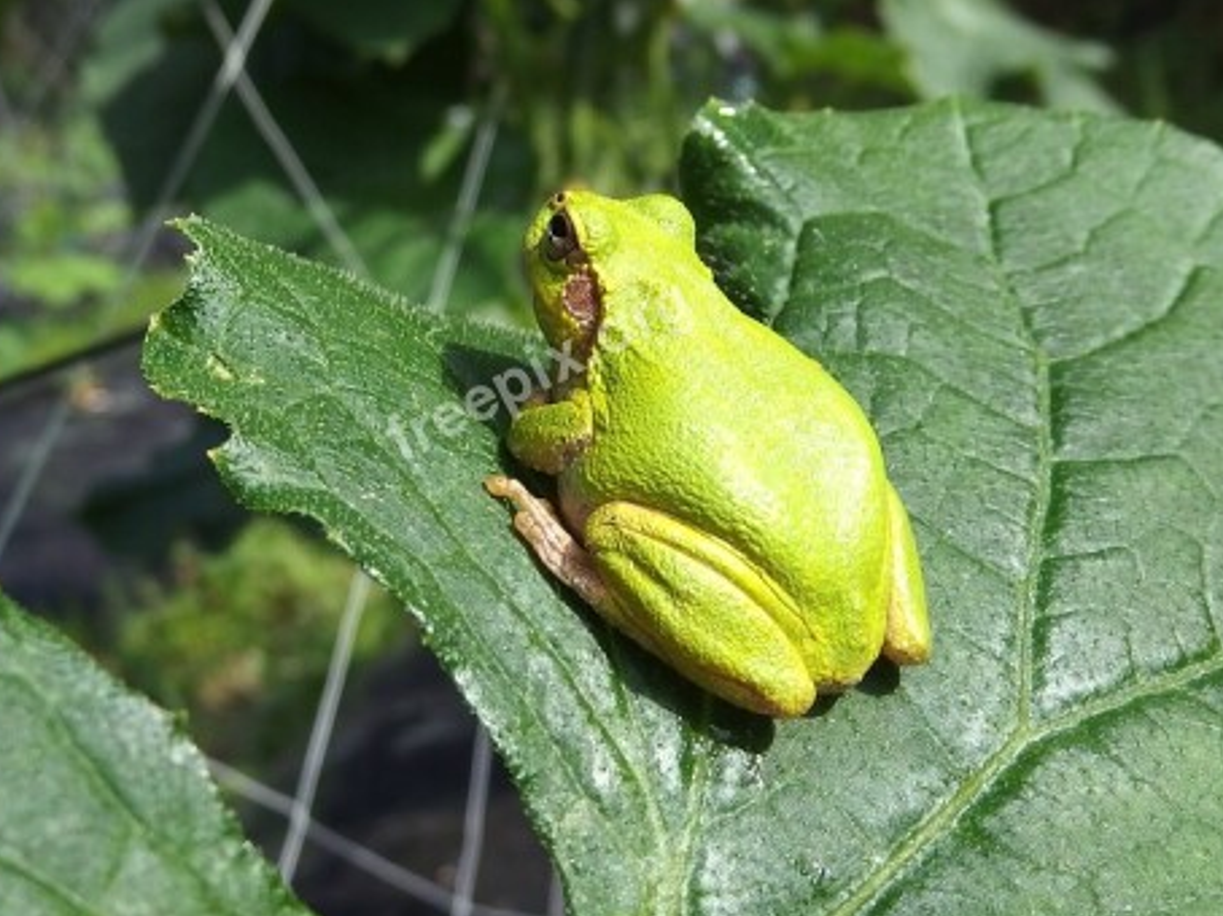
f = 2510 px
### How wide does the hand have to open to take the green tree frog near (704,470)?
1.9cm.

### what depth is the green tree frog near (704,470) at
14.0cm.

